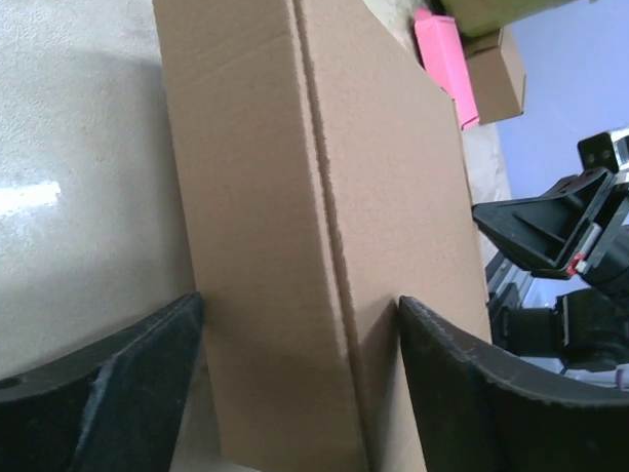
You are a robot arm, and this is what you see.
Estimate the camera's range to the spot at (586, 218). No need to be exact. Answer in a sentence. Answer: Relative to the camera, the spot at (586, 218) sits at a depth of 31 cm.
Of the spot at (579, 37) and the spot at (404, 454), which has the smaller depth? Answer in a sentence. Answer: When the spot at (579, 37) and the spot at (404, 454) are compared by distance to the camera, the closer is the spot at (404, 454).
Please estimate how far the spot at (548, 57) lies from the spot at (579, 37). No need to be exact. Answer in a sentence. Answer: The spot at (548, 57) and the spot at (579, 37) sit about 5 cm from each other.
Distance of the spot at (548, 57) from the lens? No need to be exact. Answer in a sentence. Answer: The spot at (548, 57) appears at a camera distance of 64 cm.
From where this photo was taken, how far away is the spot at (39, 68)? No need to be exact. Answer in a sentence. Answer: The spot at (39, 68) appears at a camera distance of 16 cm.
